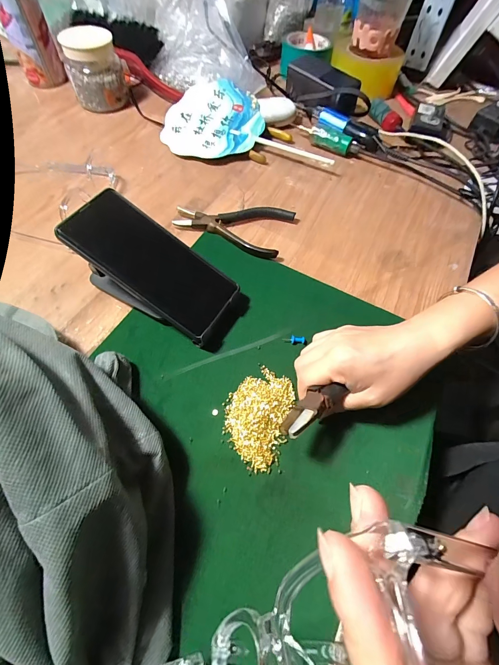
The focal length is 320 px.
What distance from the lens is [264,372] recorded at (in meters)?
0.302

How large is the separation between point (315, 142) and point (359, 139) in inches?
2.53

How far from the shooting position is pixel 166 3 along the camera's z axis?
1.791 ft

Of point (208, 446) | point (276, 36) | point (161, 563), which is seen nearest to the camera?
point (161, 563)

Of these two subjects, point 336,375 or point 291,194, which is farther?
point 291,194

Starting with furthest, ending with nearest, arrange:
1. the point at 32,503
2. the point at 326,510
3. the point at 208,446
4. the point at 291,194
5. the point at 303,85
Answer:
the point at 303,85
the point at 291,194
the point at 208,446
the point at 326,510
the point at 32,503

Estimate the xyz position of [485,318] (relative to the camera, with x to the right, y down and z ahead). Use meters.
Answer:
(0.184, -0.011, 0.246)

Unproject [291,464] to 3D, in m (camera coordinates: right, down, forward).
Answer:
(0.035, 0.111, 0.264)

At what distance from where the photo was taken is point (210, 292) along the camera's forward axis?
1.033 feet

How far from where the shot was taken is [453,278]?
0.375 metres

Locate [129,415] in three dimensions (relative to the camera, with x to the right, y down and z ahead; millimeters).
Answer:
(-89, 62, 235)

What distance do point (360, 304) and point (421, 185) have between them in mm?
247

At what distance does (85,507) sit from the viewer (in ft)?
0.528

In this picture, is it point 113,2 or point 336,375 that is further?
point 113,2

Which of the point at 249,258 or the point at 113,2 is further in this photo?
the point at 113,2

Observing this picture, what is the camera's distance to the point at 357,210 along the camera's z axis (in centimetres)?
43.2

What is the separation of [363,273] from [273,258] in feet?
0.353

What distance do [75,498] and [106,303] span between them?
22.1cm

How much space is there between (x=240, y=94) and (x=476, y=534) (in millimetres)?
595

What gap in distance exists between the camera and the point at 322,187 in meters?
0.452

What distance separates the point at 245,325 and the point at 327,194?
0.809ft

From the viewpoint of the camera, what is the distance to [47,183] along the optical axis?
428mm

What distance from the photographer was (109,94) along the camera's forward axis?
50.0cm
